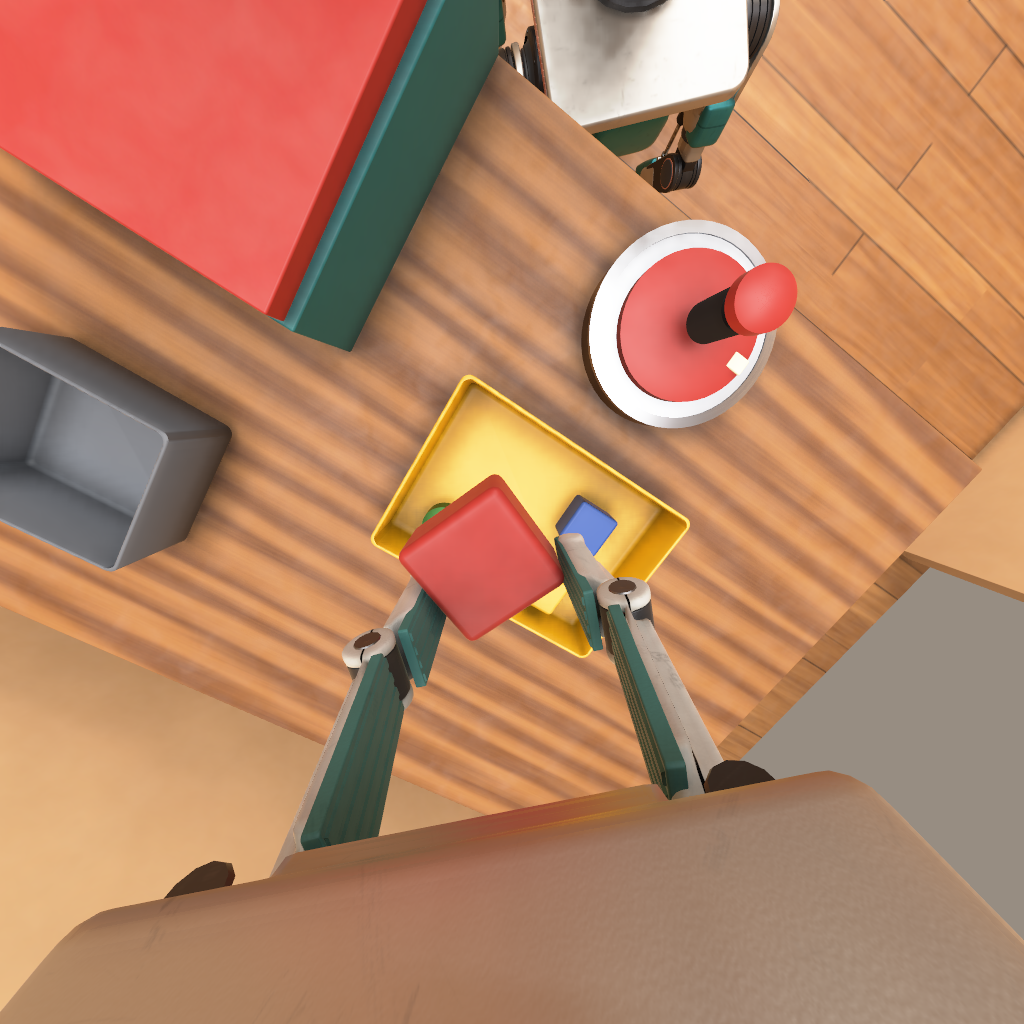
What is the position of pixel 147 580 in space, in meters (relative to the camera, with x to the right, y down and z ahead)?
(-0.452, 0.085, 0.468)

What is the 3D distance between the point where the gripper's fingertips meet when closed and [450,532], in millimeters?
41

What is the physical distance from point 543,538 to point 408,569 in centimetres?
5.9

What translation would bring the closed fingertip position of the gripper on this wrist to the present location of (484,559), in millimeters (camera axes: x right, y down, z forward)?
(-6, -16, -22)

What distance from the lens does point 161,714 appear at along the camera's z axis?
30.48 inches

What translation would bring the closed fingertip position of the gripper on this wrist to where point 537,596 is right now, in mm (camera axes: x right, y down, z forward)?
(15, 0, -16)

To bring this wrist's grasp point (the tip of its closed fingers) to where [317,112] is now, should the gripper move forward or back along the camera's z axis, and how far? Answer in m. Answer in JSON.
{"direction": "forward", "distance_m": 0.066}

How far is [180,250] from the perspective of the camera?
9.93 inches

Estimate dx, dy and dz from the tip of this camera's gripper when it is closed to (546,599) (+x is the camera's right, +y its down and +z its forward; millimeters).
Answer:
(45, 68, 272)

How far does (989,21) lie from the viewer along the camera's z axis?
0.995 m

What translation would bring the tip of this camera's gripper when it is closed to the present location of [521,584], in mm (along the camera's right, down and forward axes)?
(8, -5, -18)

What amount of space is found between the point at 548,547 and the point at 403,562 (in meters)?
0.060

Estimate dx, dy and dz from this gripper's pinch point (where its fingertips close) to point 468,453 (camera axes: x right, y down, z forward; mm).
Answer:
(-46, -102, 267)

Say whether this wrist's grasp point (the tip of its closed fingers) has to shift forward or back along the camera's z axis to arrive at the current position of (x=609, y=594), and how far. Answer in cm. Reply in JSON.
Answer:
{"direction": "back", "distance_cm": 4.9}

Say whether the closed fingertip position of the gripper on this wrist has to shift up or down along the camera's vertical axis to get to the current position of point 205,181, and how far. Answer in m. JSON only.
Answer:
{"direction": "up", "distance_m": 0.247}

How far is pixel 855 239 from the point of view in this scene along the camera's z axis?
1.123 metres

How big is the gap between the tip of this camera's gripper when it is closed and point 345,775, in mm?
97

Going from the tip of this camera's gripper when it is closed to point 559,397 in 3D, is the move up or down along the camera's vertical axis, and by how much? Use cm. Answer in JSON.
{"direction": "up", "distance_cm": 16.4}

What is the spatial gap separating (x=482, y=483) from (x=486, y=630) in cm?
6.2

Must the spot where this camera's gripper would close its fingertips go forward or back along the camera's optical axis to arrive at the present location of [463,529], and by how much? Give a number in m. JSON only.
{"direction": "back", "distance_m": 0.025}
